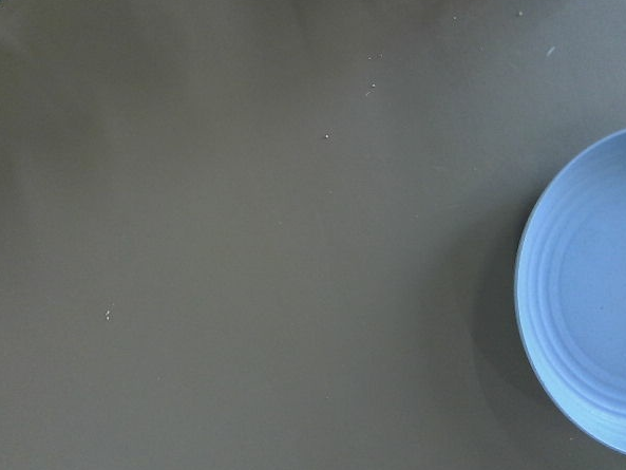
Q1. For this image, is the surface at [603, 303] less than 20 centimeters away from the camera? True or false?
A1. False.

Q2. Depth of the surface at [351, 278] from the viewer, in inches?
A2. Its depth is about 13.2 inches.

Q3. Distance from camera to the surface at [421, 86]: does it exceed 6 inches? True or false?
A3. True.

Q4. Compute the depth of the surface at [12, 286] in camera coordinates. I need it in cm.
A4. About 31.9 centimeters.

